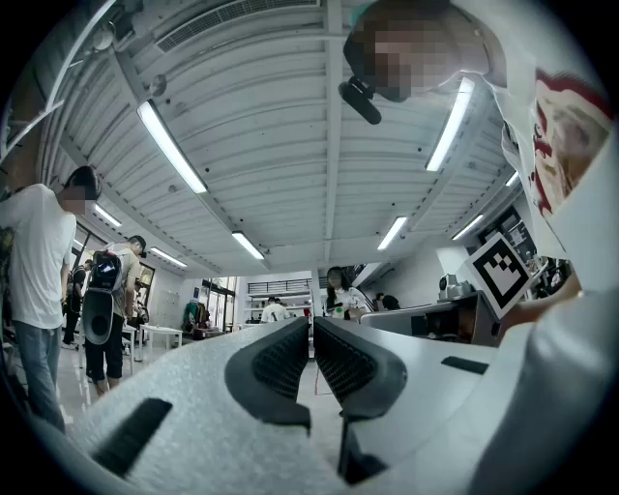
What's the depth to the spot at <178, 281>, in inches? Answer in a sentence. From where the picture was taken, the spot at <178, 281> is about 183.7 inches away.
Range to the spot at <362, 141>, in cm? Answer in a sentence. The depth of the spot at <362, 141> is 156.8 centimetres.
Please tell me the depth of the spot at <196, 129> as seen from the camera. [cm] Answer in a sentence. The distance from the camera to the spot at <196, 129> is 114.9 centimetres.
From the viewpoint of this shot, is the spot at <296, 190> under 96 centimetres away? nope
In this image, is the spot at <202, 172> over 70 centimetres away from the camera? yep
